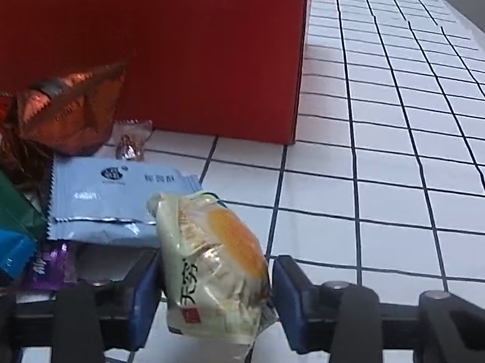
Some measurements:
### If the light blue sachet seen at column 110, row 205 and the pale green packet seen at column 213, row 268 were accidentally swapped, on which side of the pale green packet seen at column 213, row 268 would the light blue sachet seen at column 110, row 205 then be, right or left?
right

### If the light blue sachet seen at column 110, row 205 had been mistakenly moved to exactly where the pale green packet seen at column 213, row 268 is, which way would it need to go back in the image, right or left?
left

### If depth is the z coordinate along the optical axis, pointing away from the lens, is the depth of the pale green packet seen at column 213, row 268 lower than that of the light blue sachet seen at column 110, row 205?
yes

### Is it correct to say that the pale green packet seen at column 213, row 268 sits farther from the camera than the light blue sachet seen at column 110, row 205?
no

